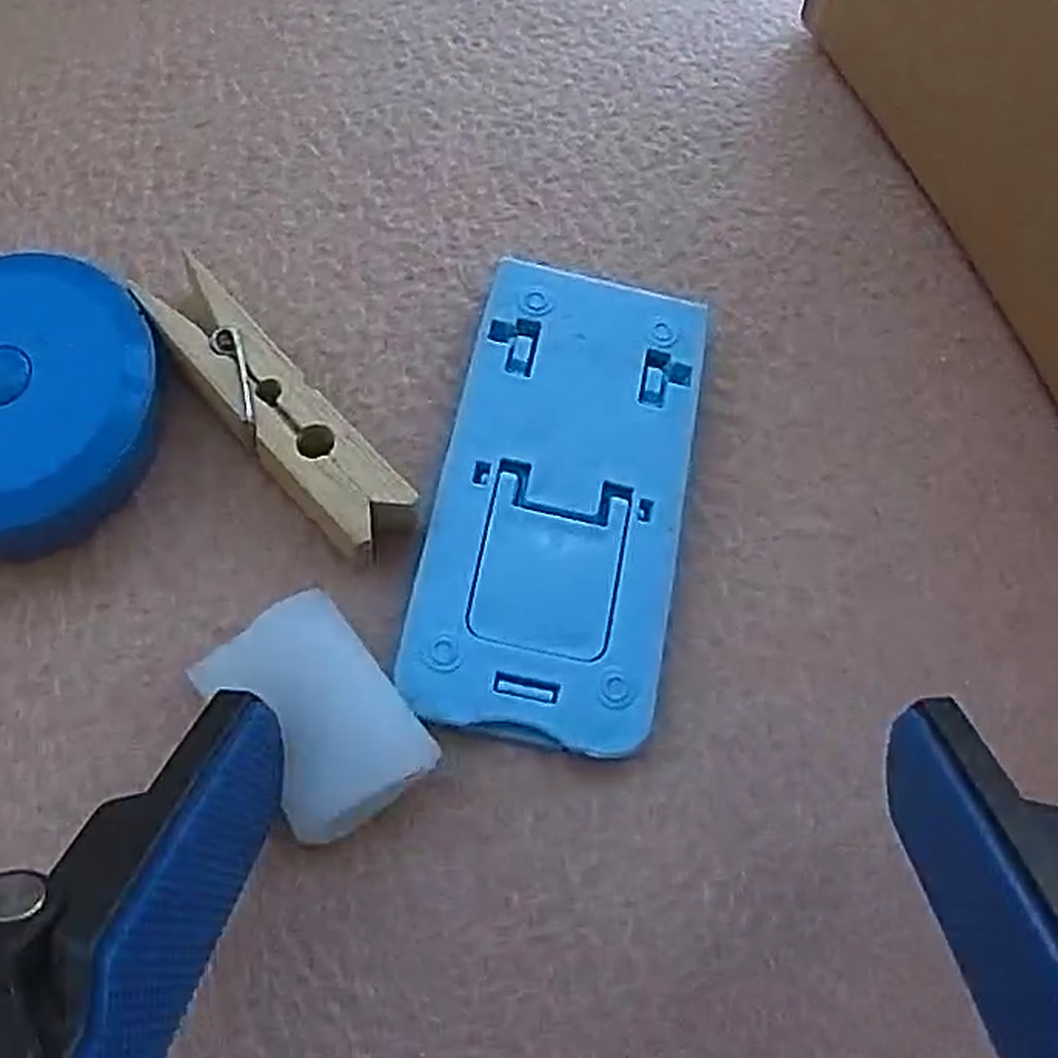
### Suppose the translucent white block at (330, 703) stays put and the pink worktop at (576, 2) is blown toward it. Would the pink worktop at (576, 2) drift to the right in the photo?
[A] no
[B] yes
A

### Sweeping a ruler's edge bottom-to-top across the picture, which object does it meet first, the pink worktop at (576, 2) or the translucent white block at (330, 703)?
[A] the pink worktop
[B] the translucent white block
B

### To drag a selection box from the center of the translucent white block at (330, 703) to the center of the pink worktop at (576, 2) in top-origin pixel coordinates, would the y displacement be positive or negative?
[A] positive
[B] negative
B

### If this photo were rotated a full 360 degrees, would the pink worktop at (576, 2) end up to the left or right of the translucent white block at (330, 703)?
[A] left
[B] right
B

